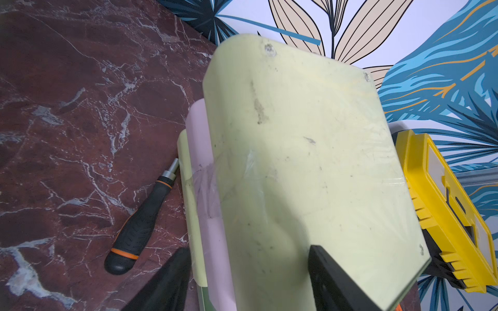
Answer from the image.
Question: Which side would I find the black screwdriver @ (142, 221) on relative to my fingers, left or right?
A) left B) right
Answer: A)

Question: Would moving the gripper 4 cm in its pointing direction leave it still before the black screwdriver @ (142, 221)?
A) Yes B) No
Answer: A)

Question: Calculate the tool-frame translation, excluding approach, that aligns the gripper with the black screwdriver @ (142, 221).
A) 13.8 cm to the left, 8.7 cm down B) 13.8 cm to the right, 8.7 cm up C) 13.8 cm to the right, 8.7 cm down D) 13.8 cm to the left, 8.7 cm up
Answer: A)

